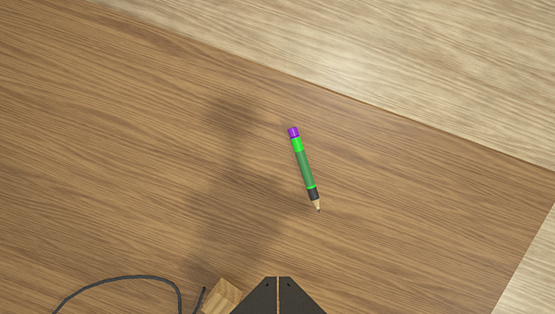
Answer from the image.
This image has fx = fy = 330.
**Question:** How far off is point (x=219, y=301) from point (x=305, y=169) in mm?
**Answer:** 155 mm

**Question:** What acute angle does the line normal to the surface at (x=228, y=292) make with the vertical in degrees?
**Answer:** 90 degrees

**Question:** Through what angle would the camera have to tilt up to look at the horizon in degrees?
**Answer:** 78 degrees

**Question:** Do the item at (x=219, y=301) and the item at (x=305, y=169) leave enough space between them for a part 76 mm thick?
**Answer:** Yes

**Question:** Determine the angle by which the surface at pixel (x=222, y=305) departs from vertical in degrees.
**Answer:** 90 degrees

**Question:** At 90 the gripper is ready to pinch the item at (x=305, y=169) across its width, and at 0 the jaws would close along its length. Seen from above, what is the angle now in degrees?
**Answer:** 72 degrees

